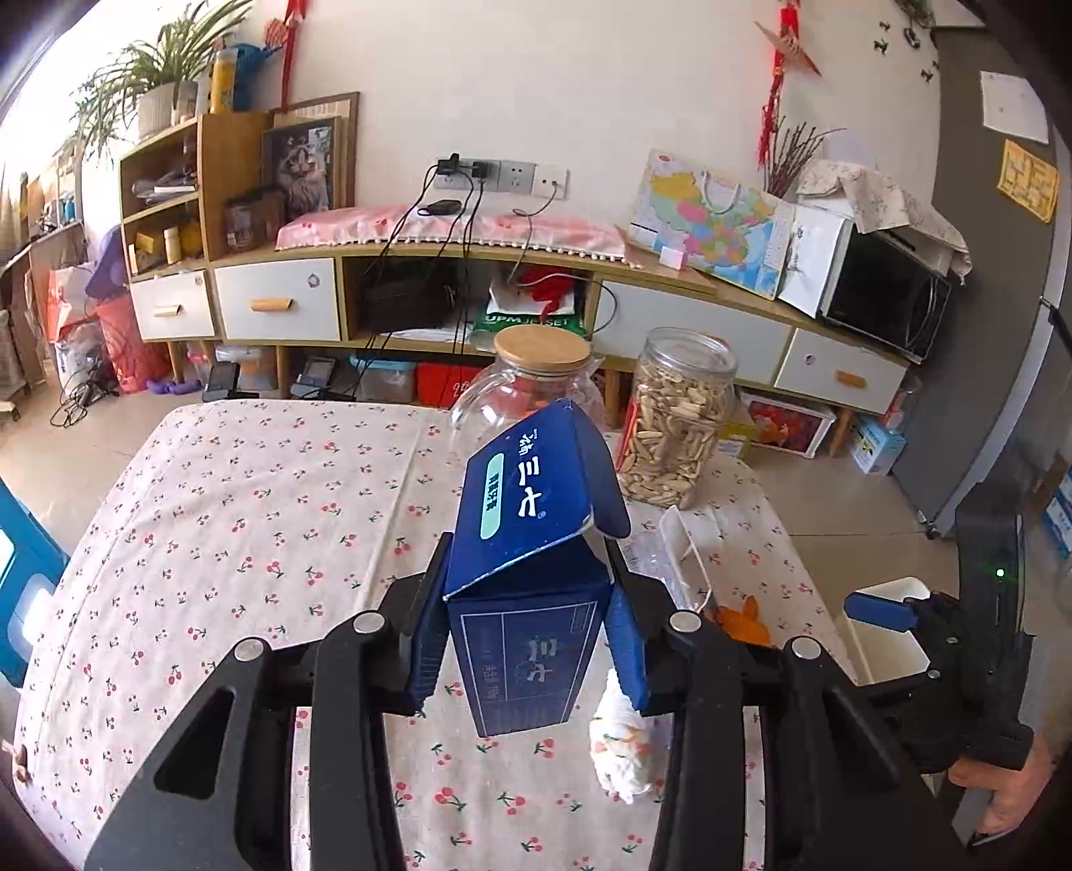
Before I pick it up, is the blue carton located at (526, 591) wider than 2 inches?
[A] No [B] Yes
[A] No
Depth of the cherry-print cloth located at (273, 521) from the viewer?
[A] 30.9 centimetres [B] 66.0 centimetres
[A] 30.9 centimetres
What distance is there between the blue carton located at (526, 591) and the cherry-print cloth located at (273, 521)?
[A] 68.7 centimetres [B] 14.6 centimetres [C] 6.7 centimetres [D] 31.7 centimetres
[D] 31.7 centimetres
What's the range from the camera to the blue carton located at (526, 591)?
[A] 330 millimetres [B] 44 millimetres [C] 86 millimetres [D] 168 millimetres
[C] 86 millimetres
